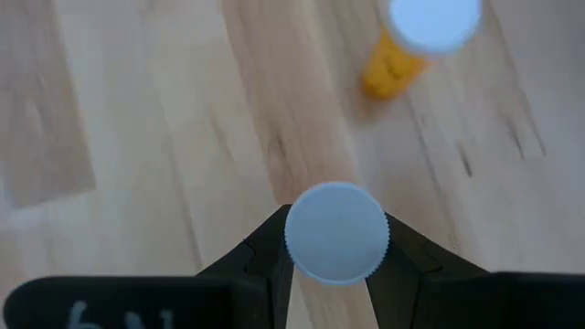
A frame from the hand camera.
Q: With respect to the small orange white-capped medicine bottle located at 430,26, what is the relative position of the round white cap located at 335,228 along the camera's left/right, up/down and forward/back axes?
(a) right: 30 millimetres / up: 57 millimetres / back: 13 millimetres (b) right: 30 millimetres / down: 57 millimetres / back: 13 millimetres (c) left: 30 millimetres / down: 57 millimetres / back: 13 millimetres (d) left: 30 millimetres / up: 57 millimetres / back: 13 millimetres
A: c
Q: The round white cap located at 335,228 wider than 10 millimetres?
(a) Yes (b) No
A: a
